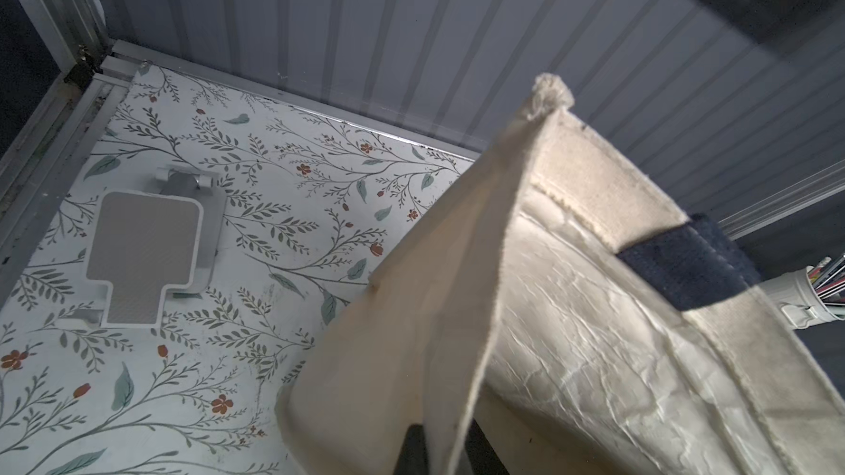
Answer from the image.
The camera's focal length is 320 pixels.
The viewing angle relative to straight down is 38 deg.
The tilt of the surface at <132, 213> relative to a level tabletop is 16 deg.
